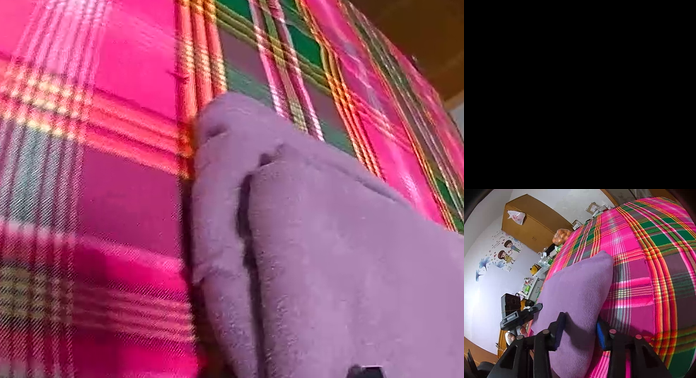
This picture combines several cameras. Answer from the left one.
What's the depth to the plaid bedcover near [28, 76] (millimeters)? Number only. 133
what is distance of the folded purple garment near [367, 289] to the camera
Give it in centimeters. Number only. 13.3
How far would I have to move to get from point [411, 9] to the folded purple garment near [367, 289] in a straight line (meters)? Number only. 1.625
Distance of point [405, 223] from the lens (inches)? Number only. 6.6
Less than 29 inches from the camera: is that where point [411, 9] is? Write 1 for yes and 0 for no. 0
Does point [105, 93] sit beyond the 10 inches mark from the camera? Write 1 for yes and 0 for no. 0
